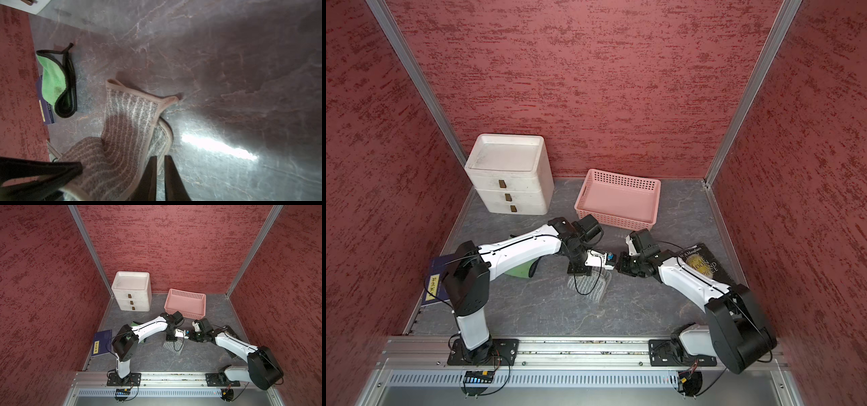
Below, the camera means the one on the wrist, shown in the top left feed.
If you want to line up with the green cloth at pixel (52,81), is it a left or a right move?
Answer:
left
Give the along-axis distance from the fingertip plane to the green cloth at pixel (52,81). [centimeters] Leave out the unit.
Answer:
24.5
